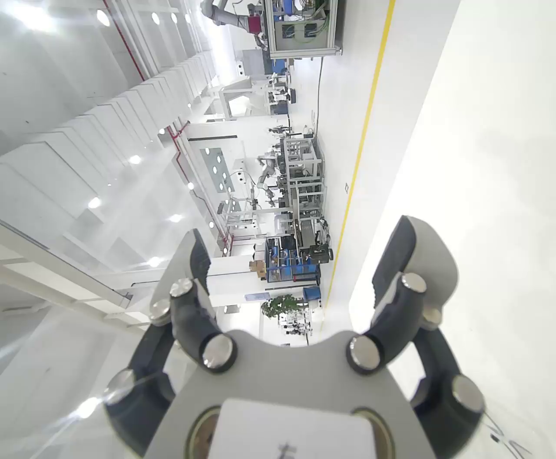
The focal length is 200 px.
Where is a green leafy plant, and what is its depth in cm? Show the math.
Pixel: (280, 305)
Edge pixels: (262, 311), (297, 299)
Span in the image = sqrt((297 - 262)^2 + (311 - 299)^2) = 37 px
Actual span ≈ 117.4 cm
Distance from the camera = focal length * actual span / span in the image = 200 * 117.4 / 37 = 634.6 cm
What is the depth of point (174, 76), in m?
3.982
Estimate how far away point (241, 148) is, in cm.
595.7
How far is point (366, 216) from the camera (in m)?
2.315
